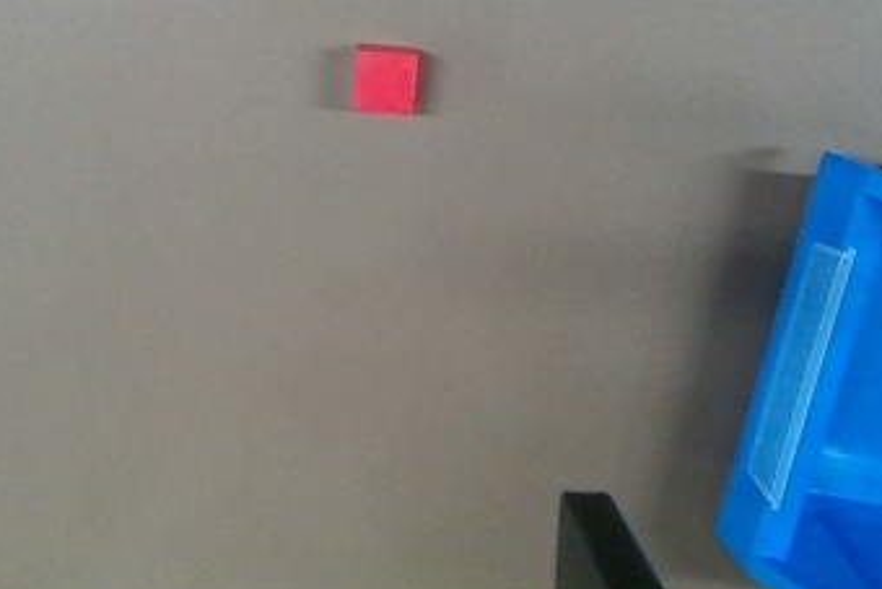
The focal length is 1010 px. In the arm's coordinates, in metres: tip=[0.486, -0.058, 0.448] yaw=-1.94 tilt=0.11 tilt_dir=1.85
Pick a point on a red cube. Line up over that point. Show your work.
Red cube: pixel (385, 81)
Where the gripper would land: (377, 164)
Error right in the image ≈ 0.006 m
Error up in the image ≈ 0.051 m
Image right, in the arm's axes = (cos(yaw), sin(yaw)) = (cos(-1.94), sin(-1.94)) = (-0.361, -0.933)
Image up, in the arm's axes = (-sin(yaw), cos(yaw)) = (0.933, -0.361)
Move = error right × image right + error up × image up = 0.006 × (-0.361, -0.933) + 0.051 × (0.933, -0.361) = (0.045, -0.024) m
Goal = tip + move = (0.486, -0.058) + (0.045, -0.024) = (0.531, -0.082) m
Distance to move = √(0.045² + (-0.024)²) = 0.051 m
Lined up already (within 0.02 m)? 0.051 ≥ 0.02, so no
